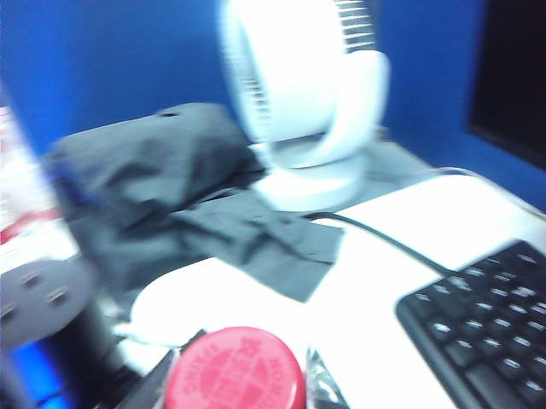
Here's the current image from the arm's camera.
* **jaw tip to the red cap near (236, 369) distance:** 1.0 cm
